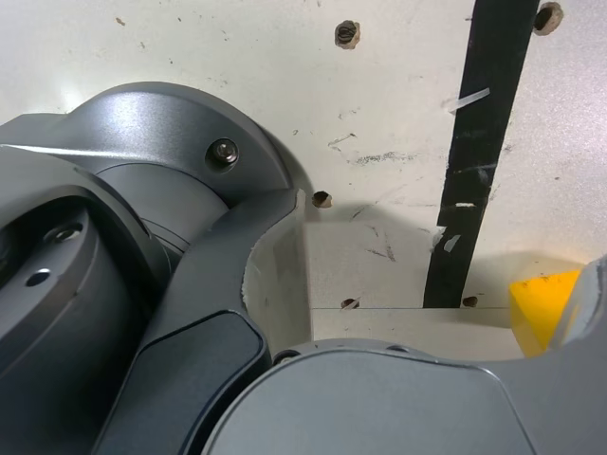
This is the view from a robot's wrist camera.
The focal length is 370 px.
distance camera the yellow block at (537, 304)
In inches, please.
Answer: Roughly 7.0 inches.
